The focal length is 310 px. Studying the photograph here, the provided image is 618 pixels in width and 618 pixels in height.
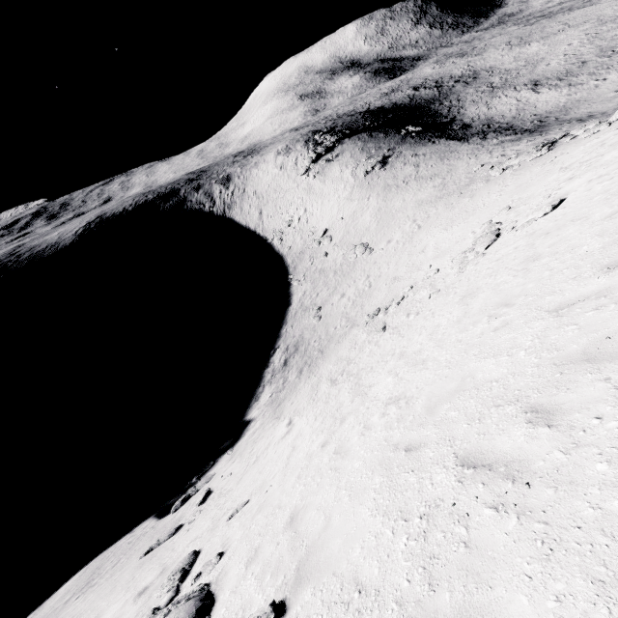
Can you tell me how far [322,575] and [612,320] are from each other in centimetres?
599

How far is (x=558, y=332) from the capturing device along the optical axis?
5.66 meters

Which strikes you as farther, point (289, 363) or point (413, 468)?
point (289, 363)

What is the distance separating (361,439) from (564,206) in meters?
12.1

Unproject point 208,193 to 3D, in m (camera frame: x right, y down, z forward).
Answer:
(-21.21, -24.25, 64.94)

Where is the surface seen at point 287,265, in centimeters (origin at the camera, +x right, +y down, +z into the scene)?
(-341, -690, 4856)

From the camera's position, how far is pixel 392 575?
149 inches

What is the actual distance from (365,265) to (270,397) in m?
18.5

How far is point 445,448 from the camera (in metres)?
5.23

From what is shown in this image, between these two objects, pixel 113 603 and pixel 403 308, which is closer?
pixel 113 603

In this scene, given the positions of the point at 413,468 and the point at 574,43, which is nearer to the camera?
the point at 413,468

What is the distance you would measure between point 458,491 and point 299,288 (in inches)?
1508

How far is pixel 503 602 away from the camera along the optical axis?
104 inches

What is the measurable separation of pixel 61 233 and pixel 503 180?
80544 mm

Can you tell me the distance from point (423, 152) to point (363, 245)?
1943cm

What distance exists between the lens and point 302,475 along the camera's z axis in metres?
9.80

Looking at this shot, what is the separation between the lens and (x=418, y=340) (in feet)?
43.3

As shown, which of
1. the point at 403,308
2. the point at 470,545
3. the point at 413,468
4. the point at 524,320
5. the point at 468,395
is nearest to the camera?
the point at 470,545

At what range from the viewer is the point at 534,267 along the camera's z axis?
30.9 ft

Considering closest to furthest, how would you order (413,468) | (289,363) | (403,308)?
1. (413,468)
2. (403,308)
3. (289,363)

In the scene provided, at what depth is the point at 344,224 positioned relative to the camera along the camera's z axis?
149ft

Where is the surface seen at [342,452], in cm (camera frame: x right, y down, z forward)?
(96, 413, 890)

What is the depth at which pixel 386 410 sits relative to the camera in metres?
9.09
